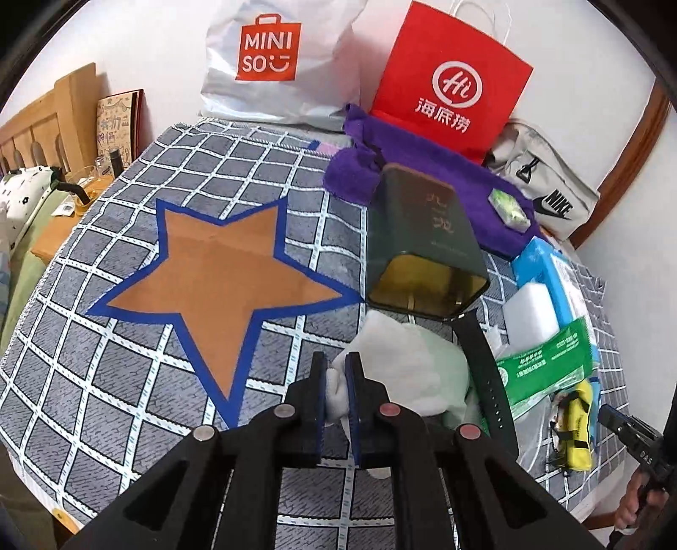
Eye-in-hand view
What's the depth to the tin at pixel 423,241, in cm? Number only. 15.6
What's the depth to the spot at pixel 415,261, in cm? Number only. 15.3
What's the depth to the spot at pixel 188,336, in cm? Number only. 14.5
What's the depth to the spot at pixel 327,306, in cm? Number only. 18.5
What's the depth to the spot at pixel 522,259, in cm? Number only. 26.4
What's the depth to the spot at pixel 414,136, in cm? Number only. 36.0
